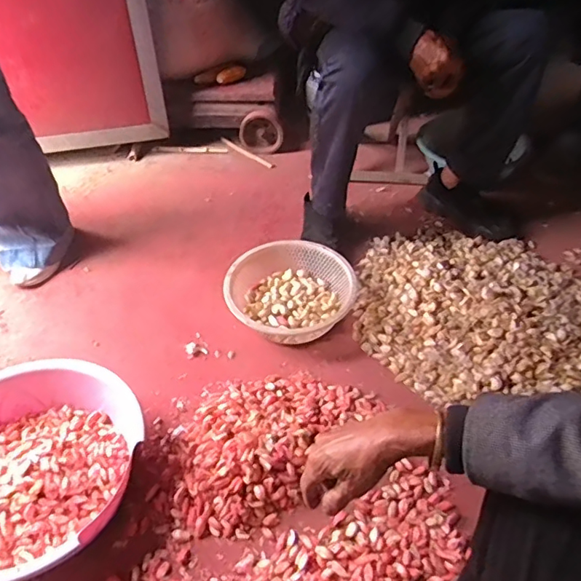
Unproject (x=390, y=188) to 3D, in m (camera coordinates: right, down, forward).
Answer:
(0.291, -0.297, 1.488)

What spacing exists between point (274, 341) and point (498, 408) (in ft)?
2.223

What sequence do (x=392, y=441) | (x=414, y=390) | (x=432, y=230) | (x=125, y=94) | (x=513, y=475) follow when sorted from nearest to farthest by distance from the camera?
(x=513, y=475)
(x=392, y=441)
(x=414, y=390)
(x=432, y=230)
(x=125, y=94)

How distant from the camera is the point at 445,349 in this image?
105.0 centimetres

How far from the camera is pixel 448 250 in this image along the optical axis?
1.271 meters

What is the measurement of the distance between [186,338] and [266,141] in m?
0.791

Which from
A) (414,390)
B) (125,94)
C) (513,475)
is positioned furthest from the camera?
(125,94)

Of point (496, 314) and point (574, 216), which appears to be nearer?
point (496, 314)

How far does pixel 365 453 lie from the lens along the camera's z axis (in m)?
0.484

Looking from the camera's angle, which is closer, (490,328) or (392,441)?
(392,441)

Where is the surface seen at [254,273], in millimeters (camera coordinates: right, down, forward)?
(-83, -39, 1175)

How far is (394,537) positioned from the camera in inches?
31.70

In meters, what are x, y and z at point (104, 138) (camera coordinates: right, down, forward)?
(-0.558, -0.455, 1.535)

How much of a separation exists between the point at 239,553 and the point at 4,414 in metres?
0.490

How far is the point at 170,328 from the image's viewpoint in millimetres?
1132

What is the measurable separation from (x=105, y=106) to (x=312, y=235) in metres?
0.771

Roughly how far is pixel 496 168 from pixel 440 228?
1.084 feet

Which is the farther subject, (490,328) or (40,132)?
(40,132)

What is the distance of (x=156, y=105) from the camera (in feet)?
5.062

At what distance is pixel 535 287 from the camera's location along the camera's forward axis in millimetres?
1150

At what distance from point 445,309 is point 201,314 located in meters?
0.534

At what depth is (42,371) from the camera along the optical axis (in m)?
0.904

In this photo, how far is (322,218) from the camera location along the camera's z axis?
1.209 metres
